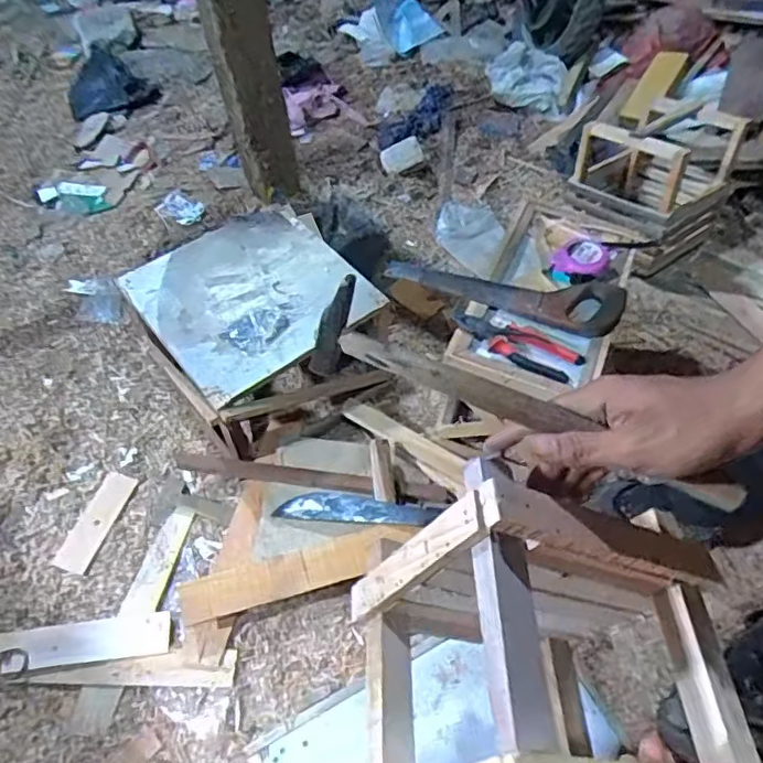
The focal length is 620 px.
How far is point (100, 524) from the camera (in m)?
0.97
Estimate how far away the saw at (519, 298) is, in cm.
90.3
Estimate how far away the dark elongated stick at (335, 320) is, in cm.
40.5
